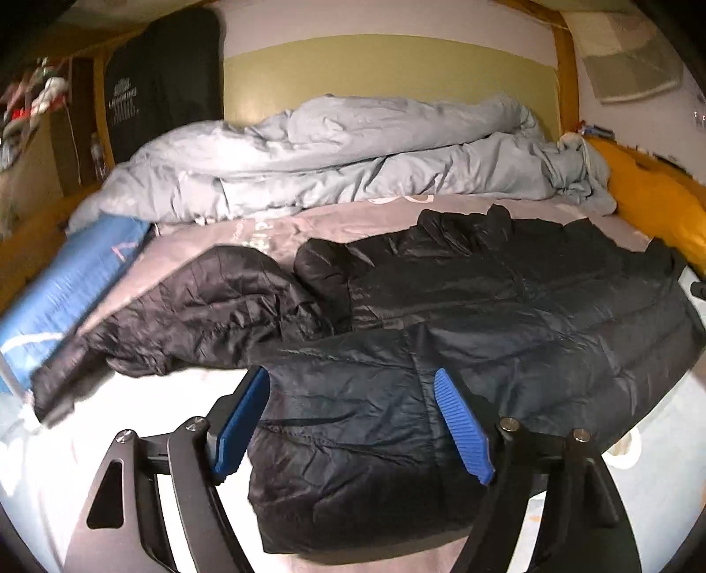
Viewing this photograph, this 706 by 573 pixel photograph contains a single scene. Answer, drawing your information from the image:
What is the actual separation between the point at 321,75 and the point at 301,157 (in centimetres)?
49.5

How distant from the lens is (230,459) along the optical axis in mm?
64

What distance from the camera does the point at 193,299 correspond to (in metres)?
0.279

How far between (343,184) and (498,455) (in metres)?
0.598

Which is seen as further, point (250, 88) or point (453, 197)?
point (250, 88)

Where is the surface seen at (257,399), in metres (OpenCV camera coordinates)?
(-0.037, 0.040, 0.096)

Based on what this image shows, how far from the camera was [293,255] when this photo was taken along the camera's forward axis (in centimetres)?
45.5

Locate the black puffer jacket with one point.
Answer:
(486, 309)

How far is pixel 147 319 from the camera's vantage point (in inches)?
11.28

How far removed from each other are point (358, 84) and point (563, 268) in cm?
87.8

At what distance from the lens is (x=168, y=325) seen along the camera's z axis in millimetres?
268

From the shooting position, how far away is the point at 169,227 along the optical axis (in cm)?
62.4

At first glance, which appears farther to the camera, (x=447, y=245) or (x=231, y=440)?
(x=447, y=245)

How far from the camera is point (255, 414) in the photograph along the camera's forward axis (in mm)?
90

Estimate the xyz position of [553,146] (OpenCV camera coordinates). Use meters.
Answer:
(0.706, -0.527, 0.650)

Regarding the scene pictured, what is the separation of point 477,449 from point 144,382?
321 millimetres

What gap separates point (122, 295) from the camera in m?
0.404

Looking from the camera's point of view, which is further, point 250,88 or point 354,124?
point 250,88
